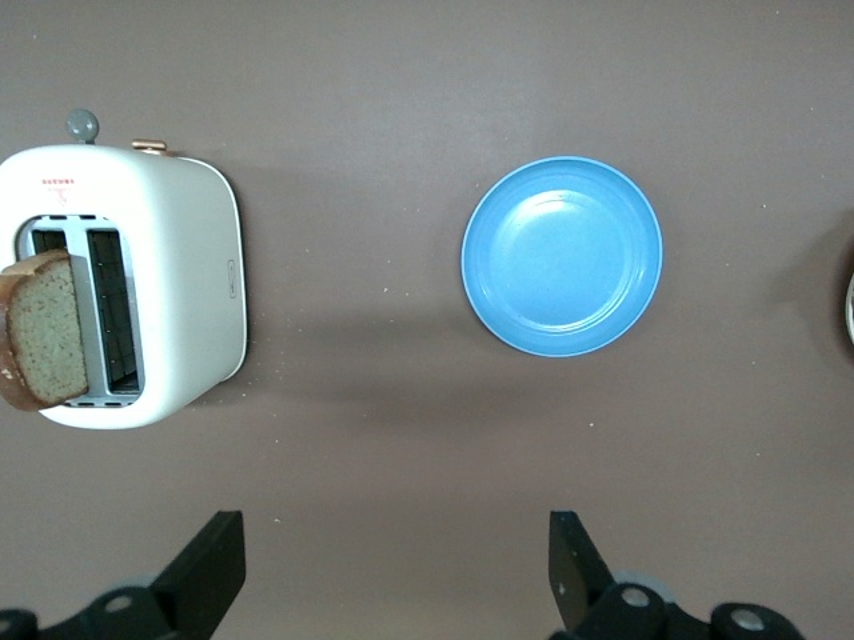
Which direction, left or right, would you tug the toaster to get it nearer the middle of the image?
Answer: Right
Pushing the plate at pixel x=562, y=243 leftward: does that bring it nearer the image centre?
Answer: Yes
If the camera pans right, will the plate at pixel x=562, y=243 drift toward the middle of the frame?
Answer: Yes
